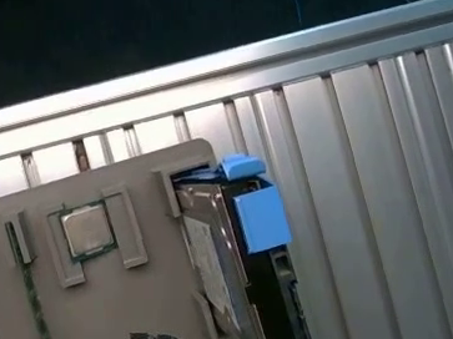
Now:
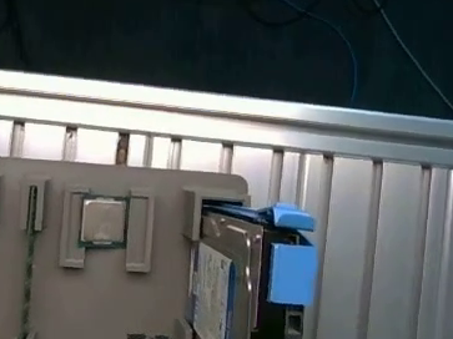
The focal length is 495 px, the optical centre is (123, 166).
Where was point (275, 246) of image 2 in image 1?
[236, 199]
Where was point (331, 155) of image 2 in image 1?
[279, 86]
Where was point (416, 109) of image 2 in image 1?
[362, 6]
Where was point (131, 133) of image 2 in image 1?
[84, 138]
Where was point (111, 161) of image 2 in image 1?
[75, 171]
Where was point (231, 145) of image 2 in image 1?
[182, 112]
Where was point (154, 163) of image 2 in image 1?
[116, 158]
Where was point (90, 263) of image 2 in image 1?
[90, 274]
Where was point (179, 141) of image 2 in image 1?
[131, 128]
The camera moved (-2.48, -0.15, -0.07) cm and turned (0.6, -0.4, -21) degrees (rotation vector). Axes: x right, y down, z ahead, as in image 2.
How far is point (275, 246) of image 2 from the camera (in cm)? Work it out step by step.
Match in image 1: (236, 199)
Lens distortion: small
Corrected for the turn = (236, 199) rotated by (-0.6, 0.4, 21) degrees = (219, 243)
Disparity in x = 219 − 275 = -56 px
Pixels from centre = 219 − 123 = 96 px
Depth = (focal length × move right − pixels from centre × move ahead) ÷ disparity = (495 × (-2.48) − 96 × (-0.07)) ÷ (-56) = (-1227.6 − (-6.72)) ÷ (-56) = -1220.88 ÷ (-56) = 21.8 cm
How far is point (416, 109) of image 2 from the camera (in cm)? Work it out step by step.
Match in image 1: (362, 6)
Lens distortion: small
Corrected for the turn = (362, 6) rotated by (-0.6, 0.4, 21) degrees = (406, 108)
Disparity in x = 406 − 416 = -10 px
Pixels from centre = 406 − 123 = 283 px
Depth = (focal length × move right − pixels from centre × move ahead) ÷ disparity = (495 × (-2.48) − 283 × (-0.07)) ÷ (-10) = (-1227.6 − (-19.81)) ÷ (-10) = -1207.79 ÷ (-10) = 120.8 cm
